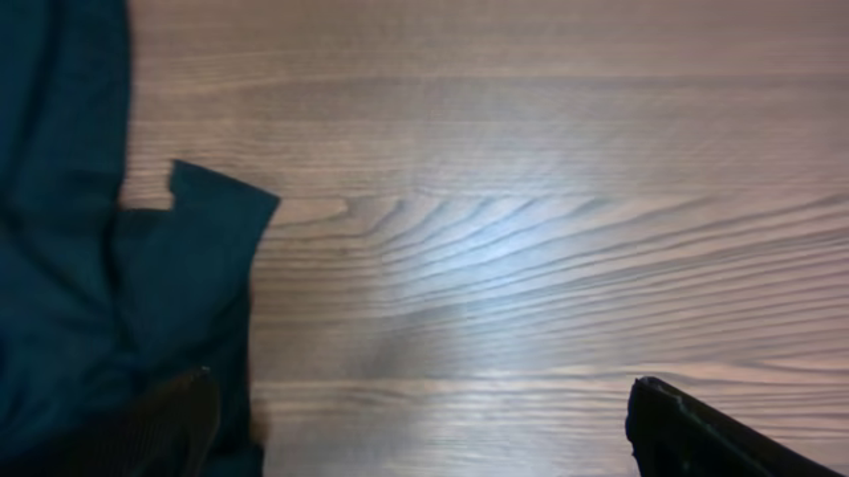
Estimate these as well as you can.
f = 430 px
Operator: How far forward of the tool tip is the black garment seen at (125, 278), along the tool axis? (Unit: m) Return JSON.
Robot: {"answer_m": 0.157}
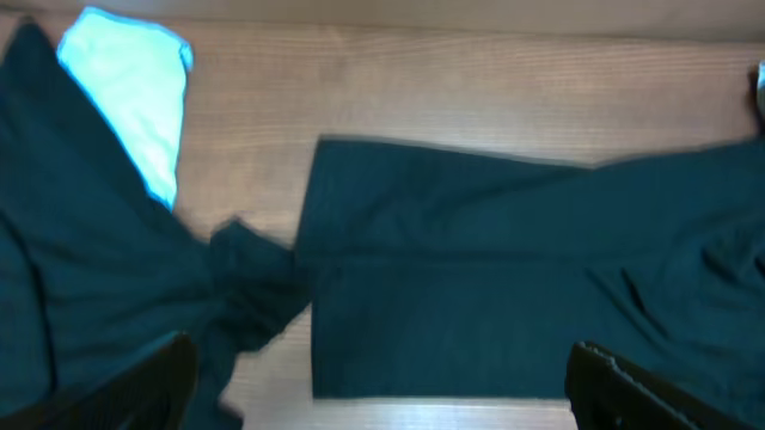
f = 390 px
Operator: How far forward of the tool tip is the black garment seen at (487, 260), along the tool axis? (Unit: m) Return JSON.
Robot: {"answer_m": 0.319}
